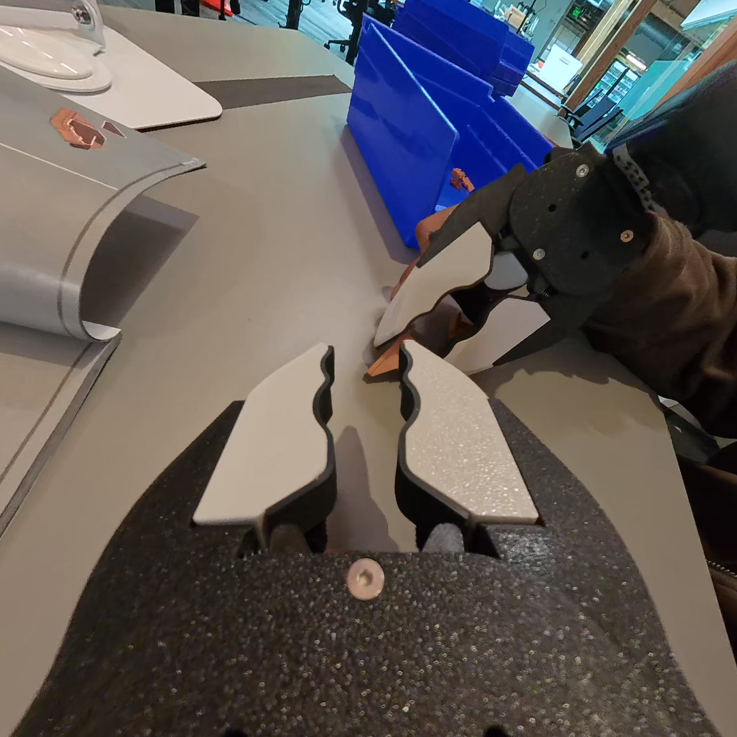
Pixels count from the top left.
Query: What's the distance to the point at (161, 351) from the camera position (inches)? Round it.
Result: 6
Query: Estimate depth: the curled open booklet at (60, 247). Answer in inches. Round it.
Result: 4
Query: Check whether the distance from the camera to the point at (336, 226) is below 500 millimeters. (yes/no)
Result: yes
